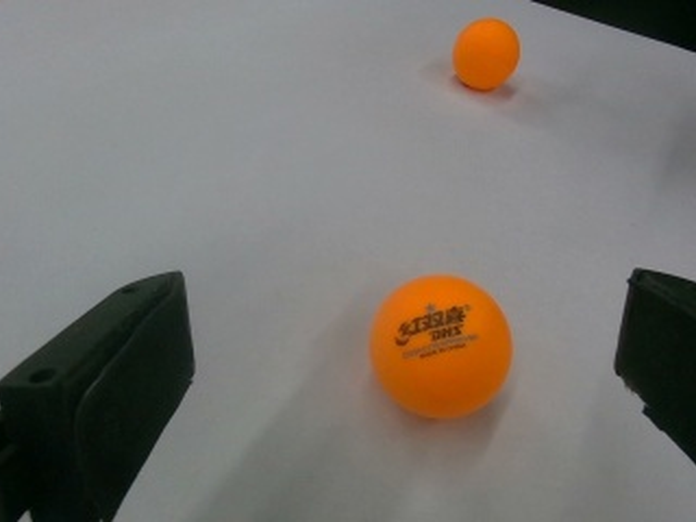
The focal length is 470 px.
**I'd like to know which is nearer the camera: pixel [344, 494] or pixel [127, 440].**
pixel [127, 440]

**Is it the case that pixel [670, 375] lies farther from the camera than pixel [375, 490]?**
no

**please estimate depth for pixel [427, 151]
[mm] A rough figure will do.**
241

